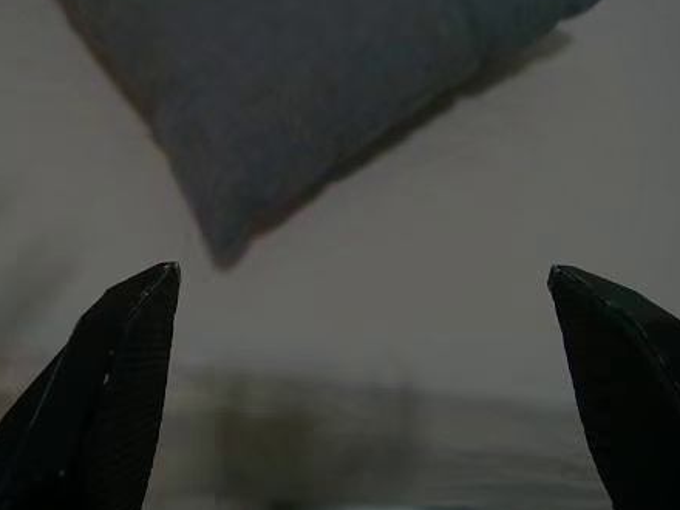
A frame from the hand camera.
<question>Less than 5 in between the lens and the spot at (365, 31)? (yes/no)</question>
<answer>No.</answer>
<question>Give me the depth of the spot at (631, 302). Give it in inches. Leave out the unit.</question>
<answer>3.7</answer>
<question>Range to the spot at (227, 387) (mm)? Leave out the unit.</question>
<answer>337</answer>
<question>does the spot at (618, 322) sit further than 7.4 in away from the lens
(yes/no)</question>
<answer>No.</answer>
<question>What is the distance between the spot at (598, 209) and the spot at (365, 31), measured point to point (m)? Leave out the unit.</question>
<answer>0.183</answer>
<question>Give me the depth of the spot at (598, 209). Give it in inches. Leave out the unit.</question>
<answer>14.9</answer>
